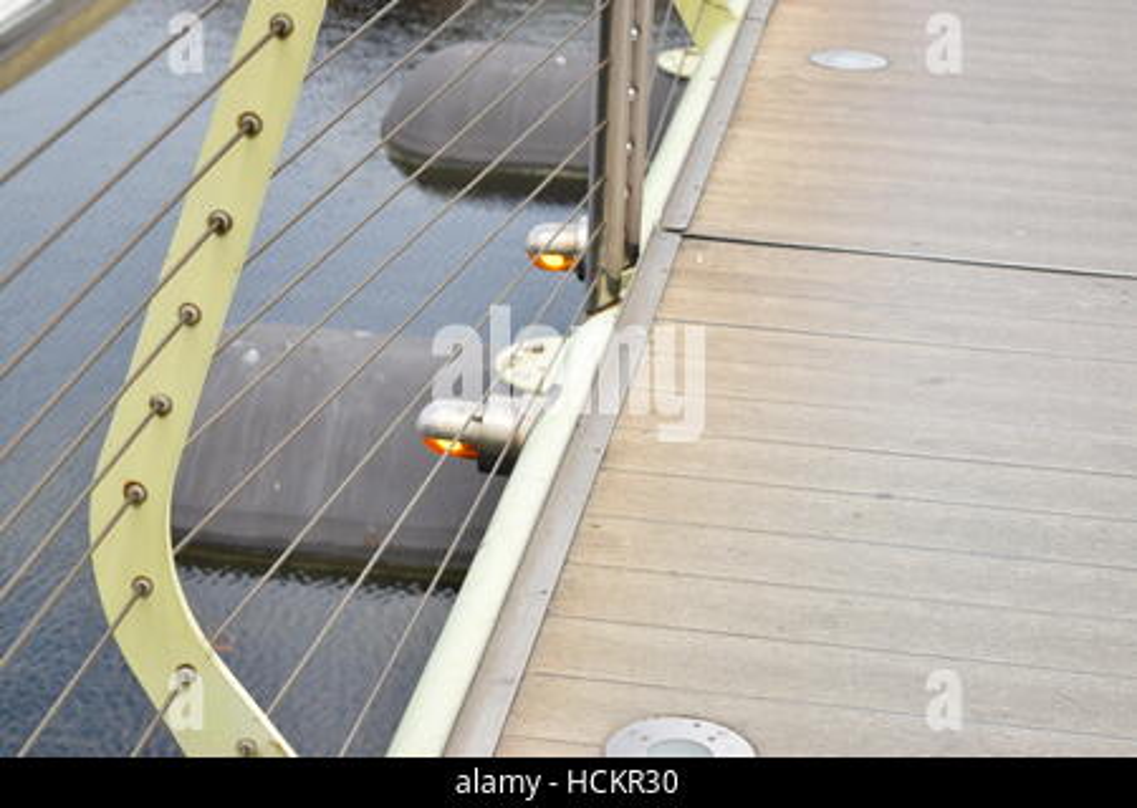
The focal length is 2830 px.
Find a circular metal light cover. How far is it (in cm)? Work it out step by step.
Pixel: (678, 741)
Edges: (610, 738), (756, 751)
Size in the image = √((756 - 610)² + (751 - 738)²) = 147 px
Actual size ≈ 21.0 cm
Distance = focal length × actual size / size in the image = 2830 × 21.0 / 147 = 404.3 cm
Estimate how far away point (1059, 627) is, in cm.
430.4
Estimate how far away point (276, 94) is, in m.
3.621
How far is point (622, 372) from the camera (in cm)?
507.5
